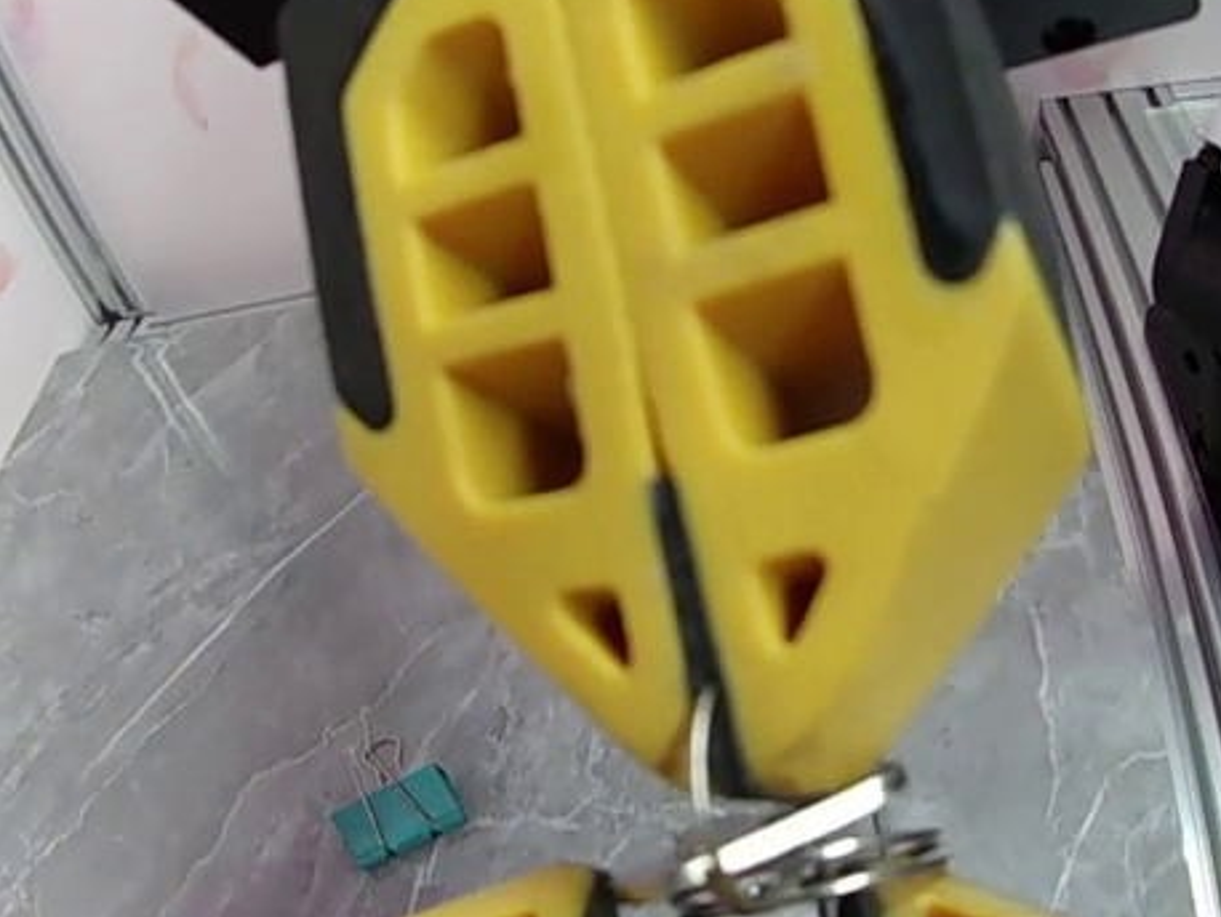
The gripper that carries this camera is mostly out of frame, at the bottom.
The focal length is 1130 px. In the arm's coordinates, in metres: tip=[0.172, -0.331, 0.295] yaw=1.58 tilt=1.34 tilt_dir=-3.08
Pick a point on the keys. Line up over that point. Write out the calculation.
Keys: pixel (793, 857)
Spot straight below the gripper: (767, 894)
Error right in the image ≈ 0.006 m
Error up in the image ≈ -0.006 m (as if seen from straight overhead; perspective puts the point's pixel above the landing spot)
Image right, in the arm's axes = (cos(yaw), sin(yaw)) = (cos(1.58), sin(1.58)) = (-0.009, 1.000)
Image up, in the arm's axes = (-sin(yaw), cos(yaw)) = (-1.000, -0.009)
Move = error right × image right + error up × image up = 0.006 × (-0.009, 1.000) + (-0.006) × (-1.000, -0.009) = (0.006, 0.006) m
New position = tip + move = (0.172, -0.331) + (0.006, 0.006) = (0.178, -0.325) m
Distance to move = √(0.006² + 0.006²) = 0.008 m
Lined up already (within 0.02 m)? 0.008 < 0.02, so yes
